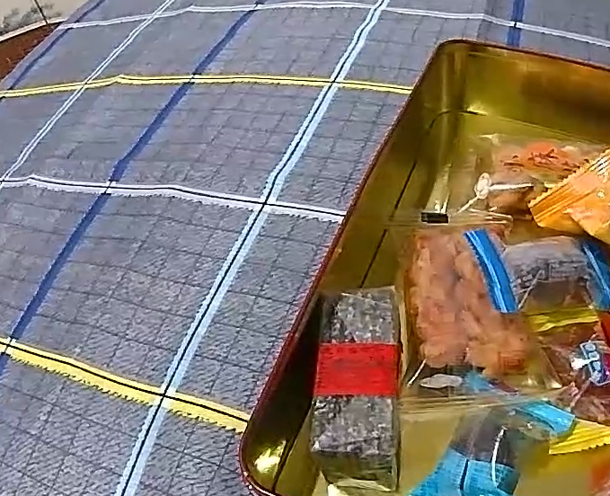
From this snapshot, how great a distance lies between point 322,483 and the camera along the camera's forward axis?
0.182m

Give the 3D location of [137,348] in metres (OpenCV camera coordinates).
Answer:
(-0.076, 0.043, 0.238)

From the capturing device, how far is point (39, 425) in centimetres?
22.0

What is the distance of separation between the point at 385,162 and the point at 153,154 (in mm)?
164

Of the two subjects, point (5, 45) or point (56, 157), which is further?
point (5, 45)

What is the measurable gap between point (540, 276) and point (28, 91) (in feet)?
1.438

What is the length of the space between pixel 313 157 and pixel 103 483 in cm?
19.2

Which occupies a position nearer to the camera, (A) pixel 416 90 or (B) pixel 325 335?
(B) pixel 325 335

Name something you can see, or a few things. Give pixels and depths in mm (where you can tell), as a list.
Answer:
- light blue wrapper (470,484): 154 mm
- desk (110,260): 274 mm
- red band (358,376)
- tin (398,152): 232 mm

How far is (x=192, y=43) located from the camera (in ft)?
1.347

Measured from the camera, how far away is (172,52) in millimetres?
408

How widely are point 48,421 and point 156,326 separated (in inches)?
2.61

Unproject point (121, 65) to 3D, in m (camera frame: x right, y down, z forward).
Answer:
(-0.146, -0.153, 0.415)

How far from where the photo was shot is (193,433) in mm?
203

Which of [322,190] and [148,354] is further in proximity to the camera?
[322,190]

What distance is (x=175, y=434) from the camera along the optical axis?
20.5cm

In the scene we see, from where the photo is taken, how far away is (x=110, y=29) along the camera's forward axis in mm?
472

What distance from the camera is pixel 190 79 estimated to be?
1.225ft
